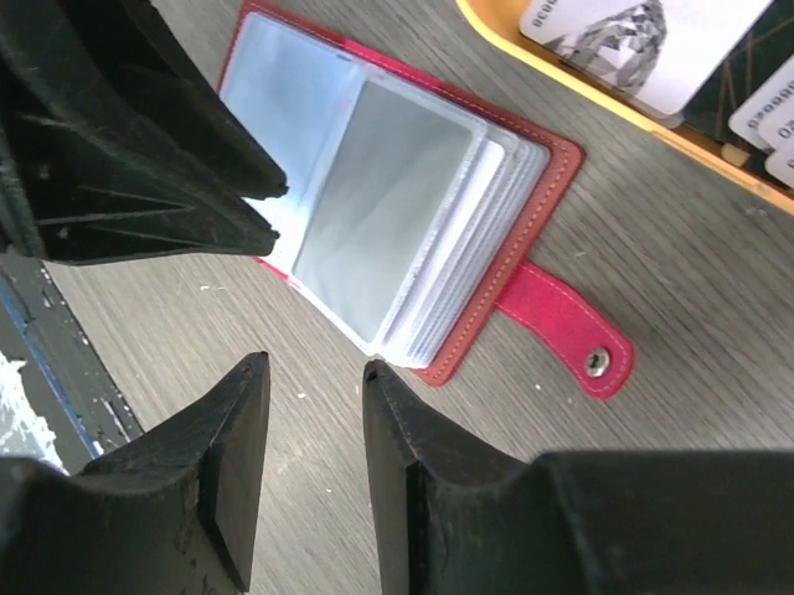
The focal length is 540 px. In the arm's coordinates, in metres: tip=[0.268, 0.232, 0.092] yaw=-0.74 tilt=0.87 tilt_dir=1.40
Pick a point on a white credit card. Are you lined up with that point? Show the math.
White credit card: at (650, 44)
Spot straight below the gripper: (404, 328)
Error right in the image ≈ 0.071 m
Error up in the image ≈ 0.089 m
Image right, in the arm's axes = (cos(yaw), sin(yaw)) = (cos(-0.74), sin(-0.74)) = (0.738, -0.674)
Image up, in the arm's axes = (-sin(yaw), cos(yaw)) = (0.674, 0.738)
Move = error right × image right + error up × image up = 0.071 × (0.738, -0.674) + 0.089 × (0.674, 0.738) = (0.112, 0.018) m
Goal = tip + move = (0.268, 0.232) + (0.112, 0.018) = (0.380, 0.250) m
Distance to move = √(0.112² + 0.018²) = 0.113 m
Lined up (within 0.02 m)? 0.113 ≥ 0.02, so no
